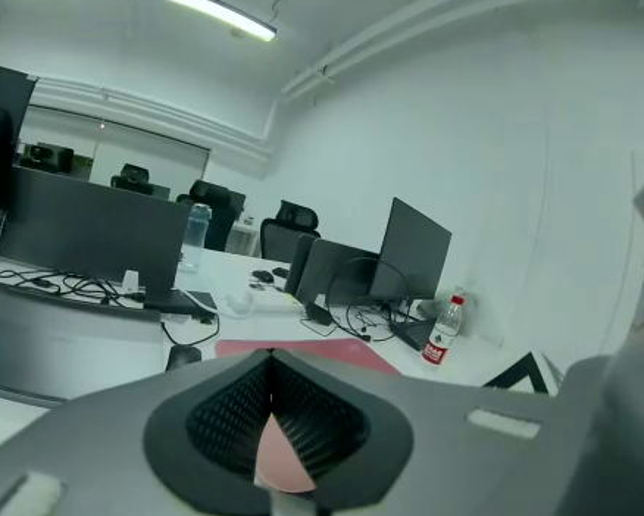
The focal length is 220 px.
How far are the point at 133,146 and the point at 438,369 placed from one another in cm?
409.8

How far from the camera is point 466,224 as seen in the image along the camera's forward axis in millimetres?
1325

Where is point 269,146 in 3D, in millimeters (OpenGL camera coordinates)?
(-812, 1877, -3344)

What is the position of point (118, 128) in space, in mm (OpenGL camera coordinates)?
(-2941, 1948, -2063)

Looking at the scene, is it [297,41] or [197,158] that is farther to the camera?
[197,158]

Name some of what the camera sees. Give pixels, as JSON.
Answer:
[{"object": "desk mat", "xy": [299, 346]}]

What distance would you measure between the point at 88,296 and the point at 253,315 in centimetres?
43.1

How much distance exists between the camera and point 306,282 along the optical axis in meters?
0.768

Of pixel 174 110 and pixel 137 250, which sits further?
pixel 174 110

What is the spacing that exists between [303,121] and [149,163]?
98.38 inches

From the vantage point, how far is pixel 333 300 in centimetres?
87.9

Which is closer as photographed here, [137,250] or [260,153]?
[137,250]

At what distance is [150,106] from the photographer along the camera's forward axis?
1899 mm

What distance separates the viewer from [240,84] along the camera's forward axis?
105.21 inches

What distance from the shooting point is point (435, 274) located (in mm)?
1133

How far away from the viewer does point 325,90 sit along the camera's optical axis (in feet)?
8.699

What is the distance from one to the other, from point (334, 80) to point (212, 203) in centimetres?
245.8

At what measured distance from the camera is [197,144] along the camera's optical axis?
285.2 centimetres
